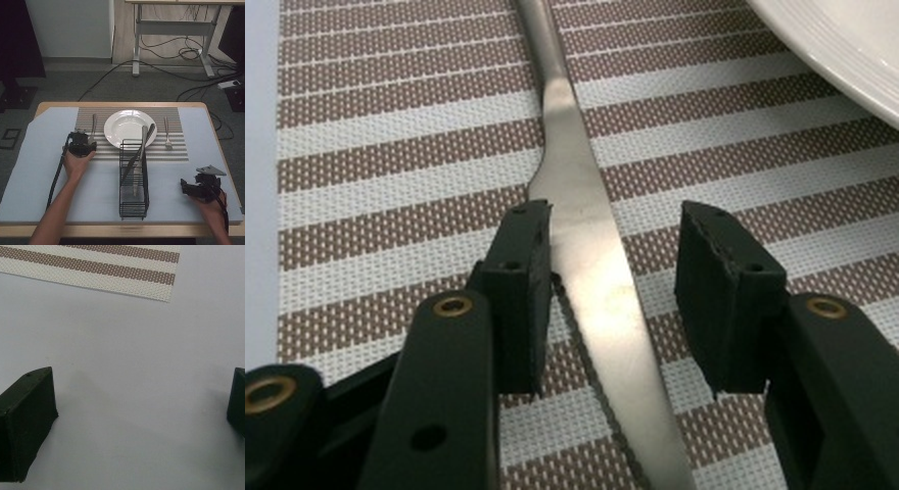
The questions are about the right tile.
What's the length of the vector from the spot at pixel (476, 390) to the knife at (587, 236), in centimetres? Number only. 6.5
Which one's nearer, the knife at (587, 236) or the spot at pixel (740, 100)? knife at (587, 236)
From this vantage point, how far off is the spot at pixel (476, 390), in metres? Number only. 0.056
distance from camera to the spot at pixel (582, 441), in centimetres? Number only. 9.5
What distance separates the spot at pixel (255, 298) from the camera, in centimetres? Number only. 10.6
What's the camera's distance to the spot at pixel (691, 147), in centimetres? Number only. 13.2
